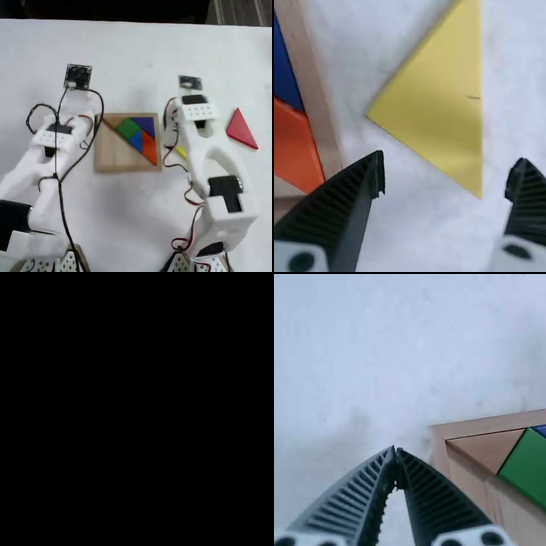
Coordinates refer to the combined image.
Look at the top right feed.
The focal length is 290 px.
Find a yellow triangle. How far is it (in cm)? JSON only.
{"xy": [443, 113], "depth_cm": 12.2}
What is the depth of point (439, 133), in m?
0.13
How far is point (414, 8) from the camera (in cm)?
10.9
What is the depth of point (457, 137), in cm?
12.7
